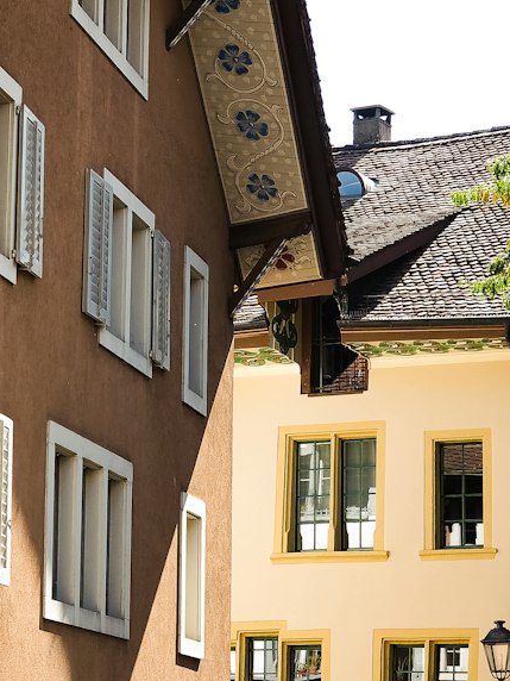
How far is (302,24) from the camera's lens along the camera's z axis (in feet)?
72.7

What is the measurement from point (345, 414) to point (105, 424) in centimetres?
1325

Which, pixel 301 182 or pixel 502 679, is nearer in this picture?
pixel 301 182

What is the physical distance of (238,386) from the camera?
33086mm

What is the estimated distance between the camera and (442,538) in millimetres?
31467

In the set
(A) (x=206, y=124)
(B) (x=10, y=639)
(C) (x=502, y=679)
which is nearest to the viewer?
(B) (x=10, y=639)

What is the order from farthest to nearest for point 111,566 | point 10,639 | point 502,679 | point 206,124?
point 502,679 > point 206,124 > point 111,566 > point 10,639

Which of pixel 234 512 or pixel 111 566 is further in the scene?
pixel 234 512

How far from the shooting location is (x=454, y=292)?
32.1 m

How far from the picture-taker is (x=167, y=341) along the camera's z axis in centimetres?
2120

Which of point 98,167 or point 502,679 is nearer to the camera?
point 98,167

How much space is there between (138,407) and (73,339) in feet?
6.98

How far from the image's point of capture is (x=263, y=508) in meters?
32.4

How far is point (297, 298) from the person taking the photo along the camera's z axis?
82.9 feet

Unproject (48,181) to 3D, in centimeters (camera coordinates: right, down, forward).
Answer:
(-173, -133, 1804)

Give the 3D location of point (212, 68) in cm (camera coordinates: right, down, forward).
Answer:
(-45, -287, 2279)

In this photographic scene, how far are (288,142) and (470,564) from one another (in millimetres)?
10023

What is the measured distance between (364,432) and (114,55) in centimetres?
1317

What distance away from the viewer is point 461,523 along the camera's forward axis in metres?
31.5

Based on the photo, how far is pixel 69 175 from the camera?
18605mm

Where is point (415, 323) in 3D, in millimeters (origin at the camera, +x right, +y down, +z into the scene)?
(2342, -251, 31449)

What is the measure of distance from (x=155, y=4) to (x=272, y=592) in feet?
42.3

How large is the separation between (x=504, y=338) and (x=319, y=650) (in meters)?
5.35
